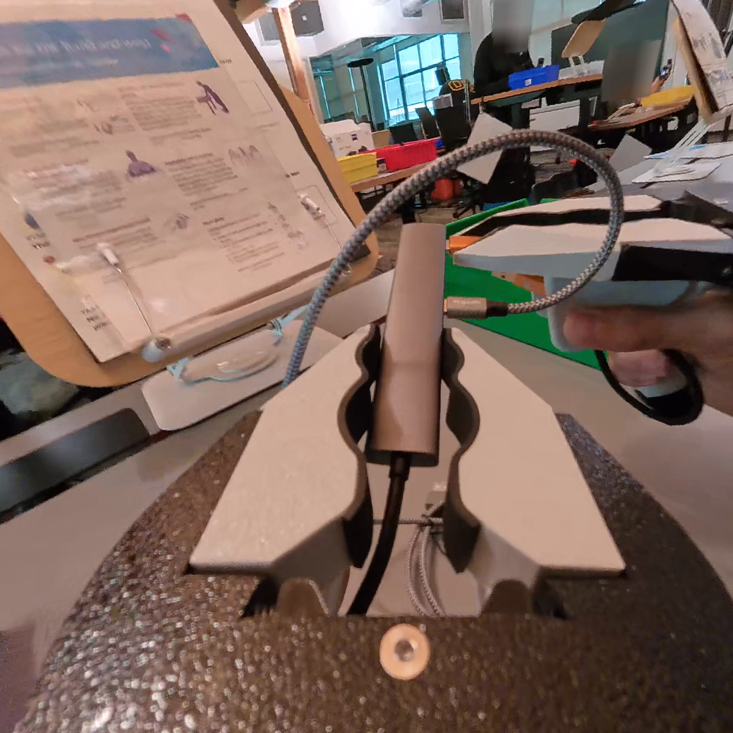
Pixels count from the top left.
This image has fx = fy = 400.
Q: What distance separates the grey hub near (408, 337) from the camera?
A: About 13.8 cm from the camera.
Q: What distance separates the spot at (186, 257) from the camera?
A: About 37.9 cm from the camera.
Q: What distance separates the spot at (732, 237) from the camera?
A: About 13.8 cm from the camera.
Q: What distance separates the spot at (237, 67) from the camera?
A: About 44.6 cm from the camera.
